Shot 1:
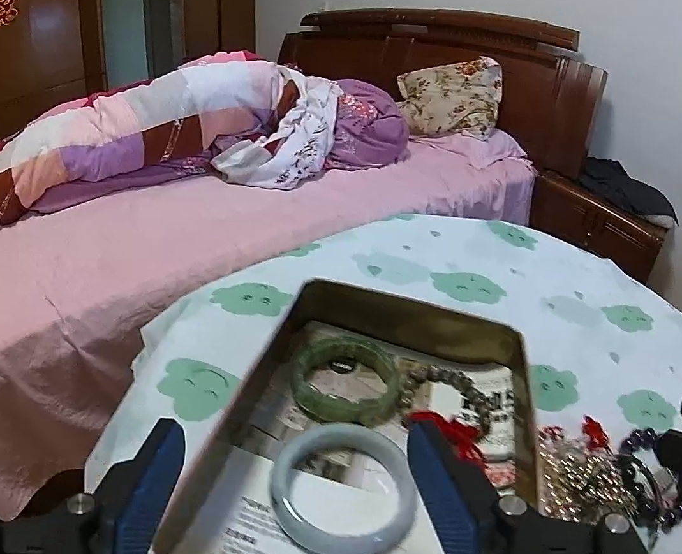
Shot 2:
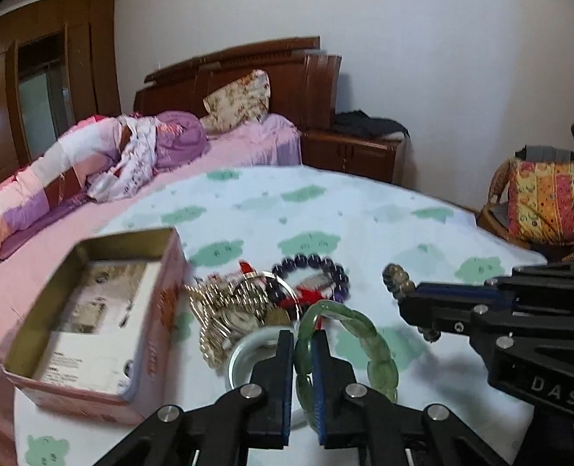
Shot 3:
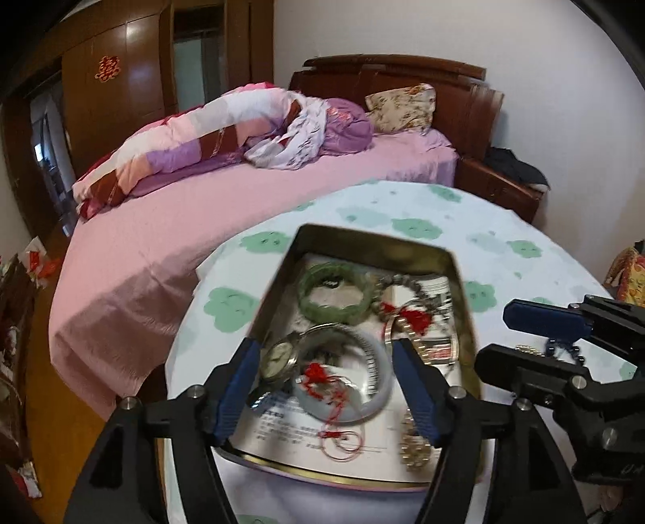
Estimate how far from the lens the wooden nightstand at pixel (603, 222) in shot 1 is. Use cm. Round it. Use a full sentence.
The photo places the wooden nightstand at pixel (603, 222) in shot 1 at a depth of 114 cm.

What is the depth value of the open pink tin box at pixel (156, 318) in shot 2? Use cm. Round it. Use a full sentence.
Looking through the camera, the open pink tin box at pixel (156, 318) in shot 2 is about 18 cm away.

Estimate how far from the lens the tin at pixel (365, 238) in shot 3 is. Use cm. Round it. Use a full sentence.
The tin at pixel (365, 238) in shot 3 lies at roughly 23 cm from the camera.

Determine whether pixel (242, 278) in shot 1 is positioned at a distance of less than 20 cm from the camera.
no

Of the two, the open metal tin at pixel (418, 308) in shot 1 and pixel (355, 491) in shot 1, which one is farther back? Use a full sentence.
Of the open metal tin at pixel (418, 308) in shot 1 and pixel (355, 491) in shot 1, the one sitting further away is the open metal tin at pixel (418, 308) in shot 1.

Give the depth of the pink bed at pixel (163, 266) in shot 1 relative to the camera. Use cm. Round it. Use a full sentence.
The pink bed at pixel (163, 266) in shot 1 is at a depth of 62 cm.

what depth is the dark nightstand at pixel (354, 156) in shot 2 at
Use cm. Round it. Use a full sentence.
The dark nightstand at pixel (354, 156) in shot 2 appears at a camera distance of 134 cm.

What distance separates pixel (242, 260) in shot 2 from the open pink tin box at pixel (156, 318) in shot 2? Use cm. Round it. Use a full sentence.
The segment joining pixel (242, 260) in shot 2 and the open pink tin box at pixel (156, 318) in shot 2 has a length of 12 cm.

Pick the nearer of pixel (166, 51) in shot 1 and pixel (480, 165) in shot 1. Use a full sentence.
Of pixel (480, 165) in shot 1 and pixel (166, 51) in shot 1, the one nearer the lens is pixel (480, 165) in shot 1.

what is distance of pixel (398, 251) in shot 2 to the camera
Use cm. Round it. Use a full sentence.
From the lens, pixel (398, 251) in shot 2 is about 28 cm away.

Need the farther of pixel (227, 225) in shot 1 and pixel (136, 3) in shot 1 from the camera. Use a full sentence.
As for pixel (227, 225) in shot 1 and pixel (136, 3) in shot 1, the farther away is pixel (136, 3) in shot 1.

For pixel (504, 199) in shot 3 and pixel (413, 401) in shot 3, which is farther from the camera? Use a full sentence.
Of the pair pixel (504, 199) in shot 3 and pixel (413, 401) in shot 3, the one farther out is pixel (504, 199) in shot 3.

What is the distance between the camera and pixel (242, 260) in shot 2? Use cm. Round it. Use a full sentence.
Pixel (242, 260) in shot 2 appears at a camera distance of 29 cm.

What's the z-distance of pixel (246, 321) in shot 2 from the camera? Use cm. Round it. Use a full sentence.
From the look of it, pixel (246, 321) in shot 2 is 20 cm from the camera.

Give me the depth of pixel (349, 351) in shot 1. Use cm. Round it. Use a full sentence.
Relative to the camera, pixel (349, 351) in shot 1 sits at a depth of 25 cm.

